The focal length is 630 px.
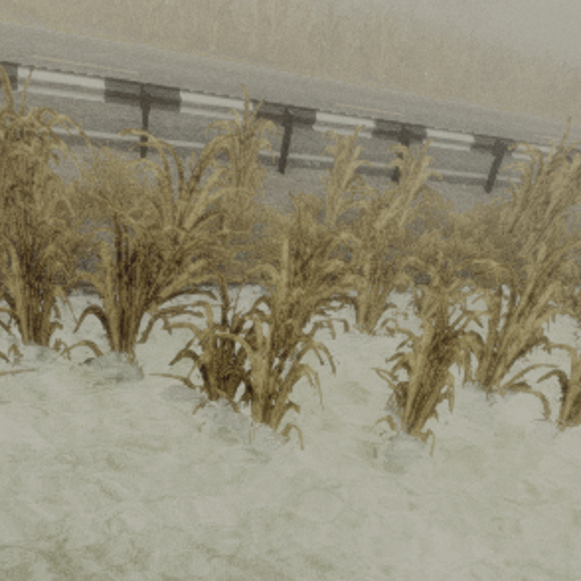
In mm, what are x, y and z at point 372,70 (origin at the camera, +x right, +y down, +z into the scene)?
(2798, -6982, 21573)

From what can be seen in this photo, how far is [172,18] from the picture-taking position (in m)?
18.4

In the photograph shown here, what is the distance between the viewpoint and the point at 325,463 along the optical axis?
5441mm

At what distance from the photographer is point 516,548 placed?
4.85 metres

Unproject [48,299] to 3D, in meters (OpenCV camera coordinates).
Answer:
(-1.82, 0.11, 5.12)

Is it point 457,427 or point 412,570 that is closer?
point 412,570

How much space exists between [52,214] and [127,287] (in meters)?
1.96

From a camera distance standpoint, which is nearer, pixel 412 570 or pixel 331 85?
pixel 412 570

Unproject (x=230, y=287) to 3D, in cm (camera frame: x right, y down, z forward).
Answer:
(-61, 2, 690)

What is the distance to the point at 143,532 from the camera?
447cm

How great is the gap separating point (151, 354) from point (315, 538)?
2569mm

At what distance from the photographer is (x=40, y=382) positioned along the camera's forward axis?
5.53 metres

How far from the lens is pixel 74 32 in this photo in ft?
51.9

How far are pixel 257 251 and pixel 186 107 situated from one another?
3120 mm

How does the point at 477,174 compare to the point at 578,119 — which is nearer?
the point at 477,174

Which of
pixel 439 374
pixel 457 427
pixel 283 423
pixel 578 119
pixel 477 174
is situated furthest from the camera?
pixel 578 119

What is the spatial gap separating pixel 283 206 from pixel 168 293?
11.3ft

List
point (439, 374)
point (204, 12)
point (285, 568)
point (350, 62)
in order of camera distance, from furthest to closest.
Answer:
1. point (350, 62)
2. point (204, 12)
3. point (439, 374)
4. point (285, 568)

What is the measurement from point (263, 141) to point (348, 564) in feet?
14.8

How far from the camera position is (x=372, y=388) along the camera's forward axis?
664 centimetres

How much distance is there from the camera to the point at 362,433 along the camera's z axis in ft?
19.4

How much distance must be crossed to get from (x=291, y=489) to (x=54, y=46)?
11.1 m
